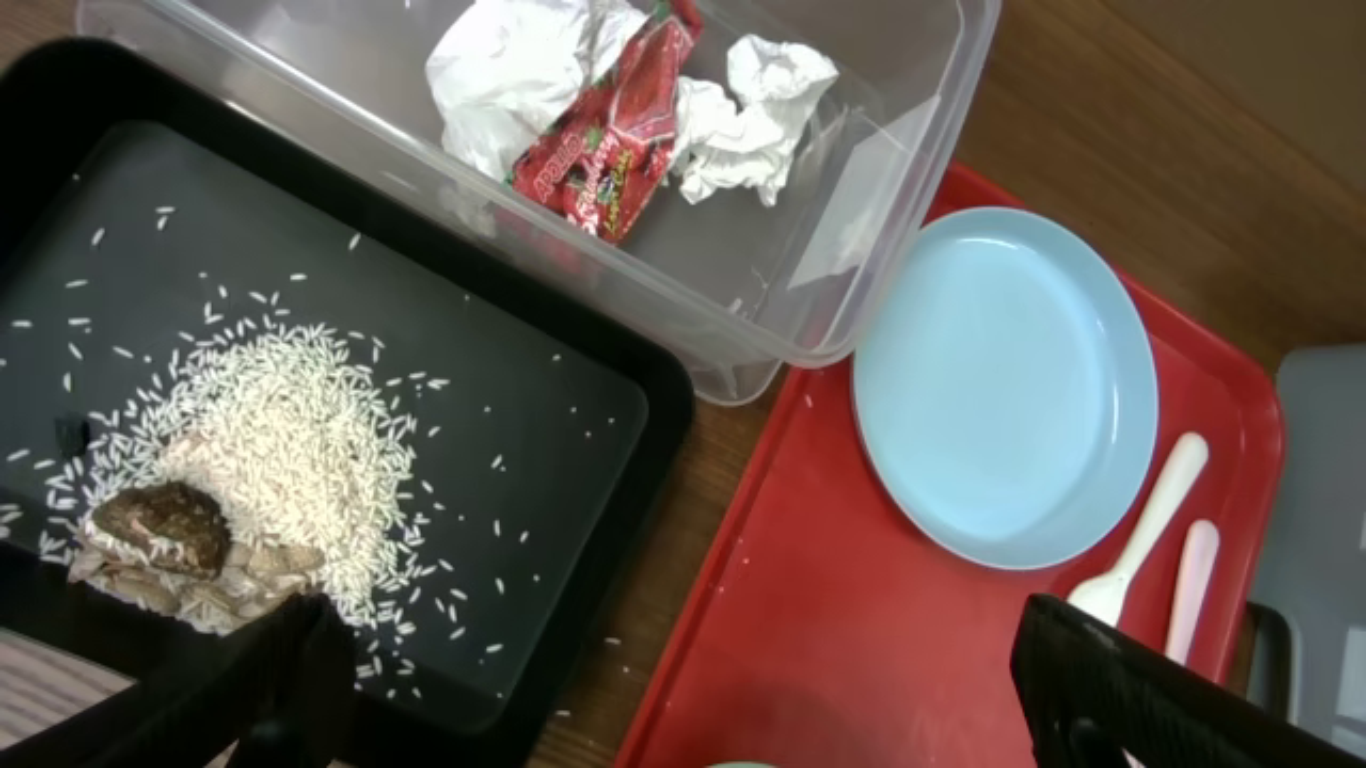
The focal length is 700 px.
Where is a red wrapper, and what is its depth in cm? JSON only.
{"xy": [590, 171], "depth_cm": 29.8}
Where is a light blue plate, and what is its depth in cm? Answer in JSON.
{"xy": [1004, 359], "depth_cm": 37.0}
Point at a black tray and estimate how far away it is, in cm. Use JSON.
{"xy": [566, 397], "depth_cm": 30.9}
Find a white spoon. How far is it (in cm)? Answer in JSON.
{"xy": [1098, 596], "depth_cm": 36.1}
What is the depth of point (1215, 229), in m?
0.430
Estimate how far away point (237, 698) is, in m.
0.073
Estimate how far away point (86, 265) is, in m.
0.264
